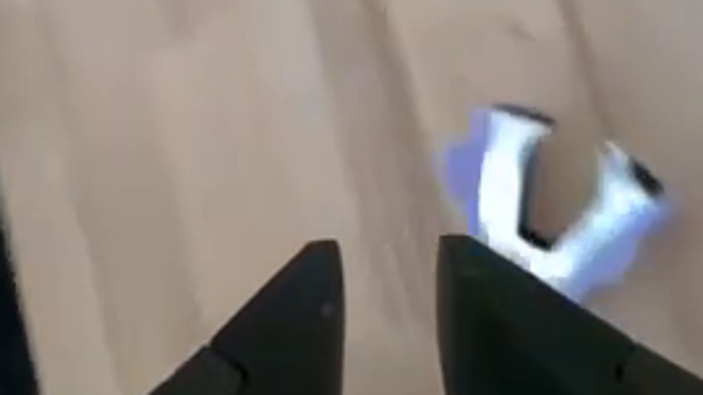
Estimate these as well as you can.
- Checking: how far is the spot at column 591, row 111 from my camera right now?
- approx. 7.8 inches
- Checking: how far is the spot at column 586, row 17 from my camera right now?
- approx. 7.7 inches
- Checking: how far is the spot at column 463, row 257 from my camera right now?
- approx. 3.8 inches
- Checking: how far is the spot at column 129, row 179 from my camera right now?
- approx. 11.2 inches
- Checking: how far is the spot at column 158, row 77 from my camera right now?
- approx. 10.8 inches
